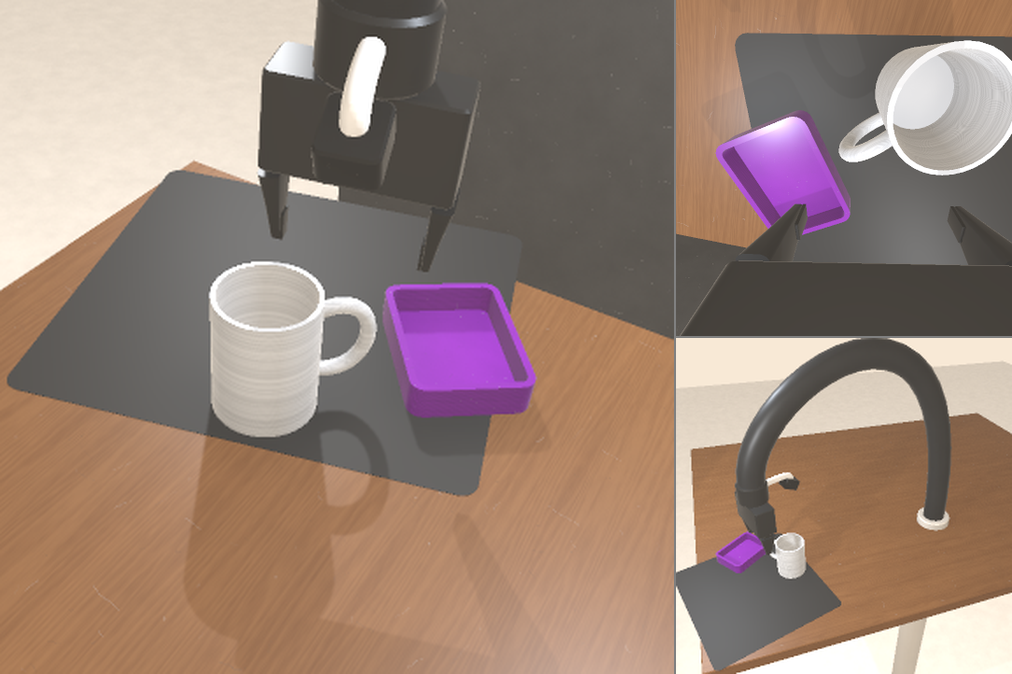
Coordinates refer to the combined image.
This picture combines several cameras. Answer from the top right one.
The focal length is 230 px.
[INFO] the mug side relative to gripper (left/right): right
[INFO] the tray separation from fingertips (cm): 11.6
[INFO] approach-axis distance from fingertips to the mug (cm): 8.3
